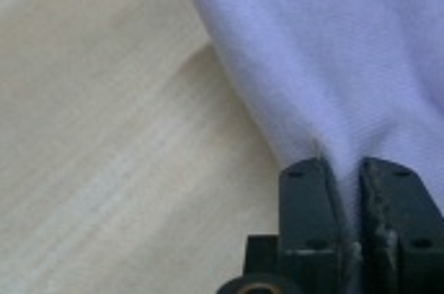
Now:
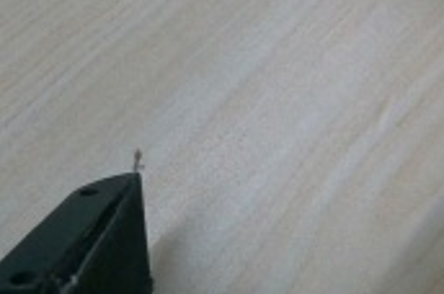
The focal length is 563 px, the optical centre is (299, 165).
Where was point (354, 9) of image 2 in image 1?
hidden
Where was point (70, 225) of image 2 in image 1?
on the gripper
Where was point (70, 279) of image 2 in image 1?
on the gripper
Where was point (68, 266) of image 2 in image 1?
on the gripper
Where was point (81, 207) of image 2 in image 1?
on the gripper
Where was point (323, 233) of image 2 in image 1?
out of view
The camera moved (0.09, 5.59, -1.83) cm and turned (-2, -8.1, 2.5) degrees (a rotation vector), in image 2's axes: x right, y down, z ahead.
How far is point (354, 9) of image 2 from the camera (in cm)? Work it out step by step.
In image 1: hidden, so can't triangulate
Depth by eye ≈ 13.7 cm
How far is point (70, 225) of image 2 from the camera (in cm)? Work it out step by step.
In image 1: it moves with the camera, so can't triangulate
Depth by eye ≈ 7.5 cm
